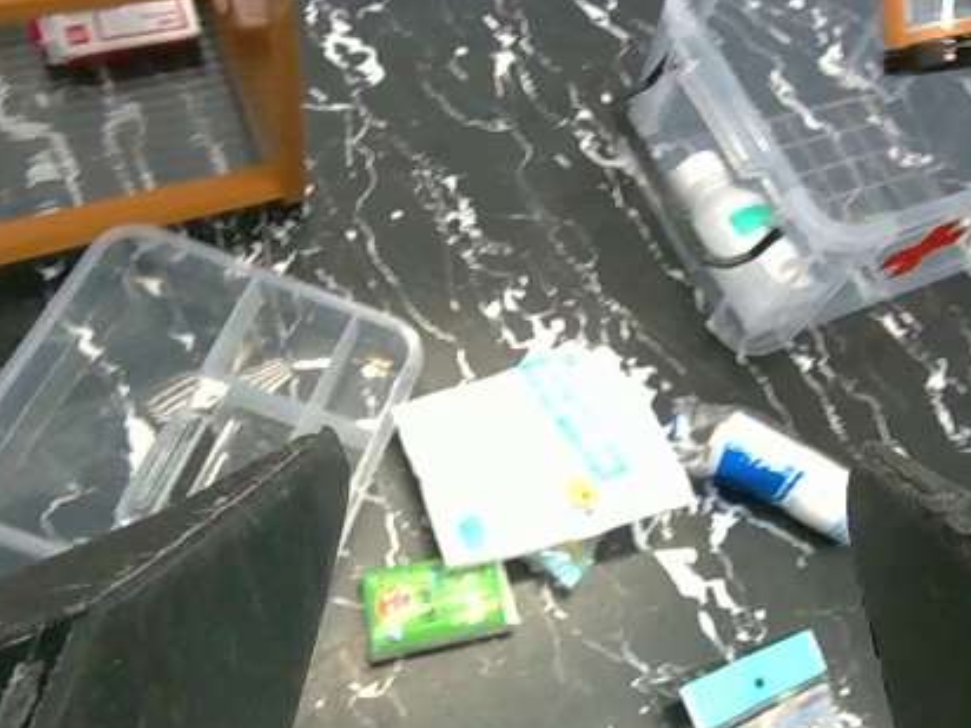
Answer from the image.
Is the measured width of the green box at [427, 604] below 8 cm? True or false? true
The brown bottle is the destination. Which way should the green box at [427, 604] be pushed: left or right? right
To be placed on the green box at [427, 604], does the brown bottle have to go down or up in the frame? down
